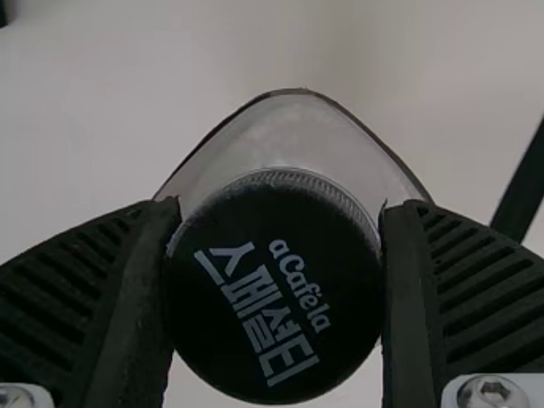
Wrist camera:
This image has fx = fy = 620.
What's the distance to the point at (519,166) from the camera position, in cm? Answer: 31.1
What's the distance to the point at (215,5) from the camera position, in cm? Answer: 32.6
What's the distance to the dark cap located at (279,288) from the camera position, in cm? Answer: 10.3
